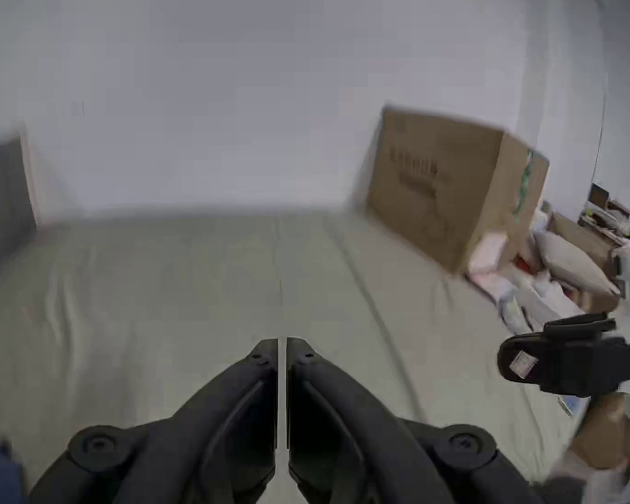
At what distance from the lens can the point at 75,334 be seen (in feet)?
1.092

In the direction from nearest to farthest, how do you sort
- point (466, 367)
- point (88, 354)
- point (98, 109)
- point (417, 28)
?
point (88, 354), point (466, 367), point (98, 109), point (417, 28)

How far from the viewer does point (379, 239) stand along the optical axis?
0.946 m

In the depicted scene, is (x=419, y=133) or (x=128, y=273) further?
(x=419, y=133)

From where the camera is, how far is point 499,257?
2.903 feet

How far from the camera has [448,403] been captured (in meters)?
0.389

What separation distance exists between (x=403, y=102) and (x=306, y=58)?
1.722 ft

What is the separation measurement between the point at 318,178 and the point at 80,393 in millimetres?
1081

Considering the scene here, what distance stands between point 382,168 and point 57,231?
1357mm

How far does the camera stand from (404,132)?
98.5 centimetres

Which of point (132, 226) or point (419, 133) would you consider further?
point (419, 133)

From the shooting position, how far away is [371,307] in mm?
602

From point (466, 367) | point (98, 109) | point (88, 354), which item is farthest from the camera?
point (98, 109)

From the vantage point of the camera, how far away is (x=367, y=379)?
16.64 inches

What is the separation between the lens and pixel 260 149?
3.072 ft

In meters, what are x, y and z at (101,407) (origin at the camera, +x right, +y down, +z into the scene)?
(-0.305, 0.245, 0.251)

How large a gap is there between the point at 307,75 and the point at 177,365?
3.334 ft

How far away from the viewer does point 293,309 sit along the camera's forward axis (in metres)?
0.551

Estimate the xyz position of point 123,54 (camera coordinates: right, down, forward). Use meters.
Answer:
(-0.627, -0.670, 0.531)

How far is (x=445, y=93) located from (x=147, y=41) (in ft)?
4.588

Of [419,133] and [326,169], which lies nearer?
[419,133]

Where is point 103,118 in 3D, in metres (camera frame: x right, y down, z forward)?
(-0.731, -0.467, 0.619)

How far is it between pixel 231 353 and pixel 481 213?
0.789 meters
